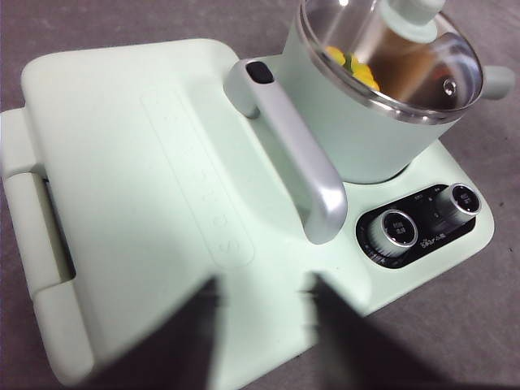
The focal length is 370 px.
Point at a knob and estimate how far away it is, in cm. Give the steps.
Position in the image: (392, 231)
Endpoints: (374, 247), (410, 219)
Apparent span = √((410 - 374)² + (247 - 219)²) = 46 px
Real span ≈ 3.7 cm
Distance = focal length · real span / apparent span = 370 · 3.7 / 46 = 29.8 cm
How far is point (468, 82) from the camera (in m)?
0.298
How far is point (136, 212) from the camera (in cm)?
22.1
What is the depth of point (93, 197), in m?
0.220
